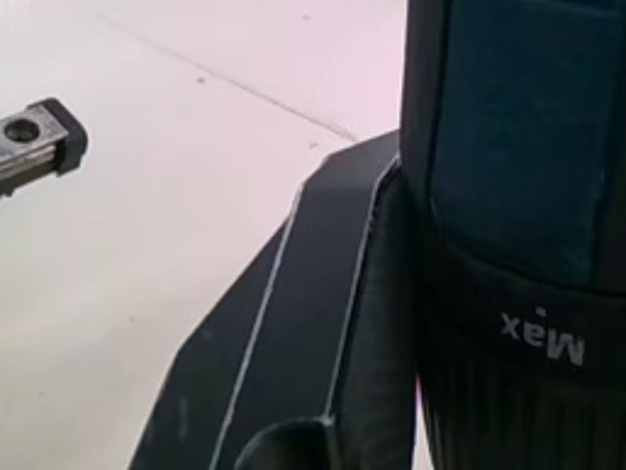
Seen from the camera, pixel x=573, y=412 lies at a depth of 7.6 cm.
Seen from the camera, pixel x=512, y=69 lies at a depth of 6.4 cm.
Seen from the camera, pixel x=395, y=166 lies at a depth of 8.4 cm.
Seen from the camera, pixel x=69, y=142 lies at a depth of 17.5 cm.
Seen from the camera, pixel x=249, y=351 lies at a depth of 6.6 cm.
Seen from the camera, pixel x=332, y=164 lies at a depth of 8.6 cm.
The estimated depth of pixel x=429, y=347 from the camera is 8.2 cm.
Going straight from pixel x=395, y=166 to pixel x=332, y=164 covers 0.6 cm.
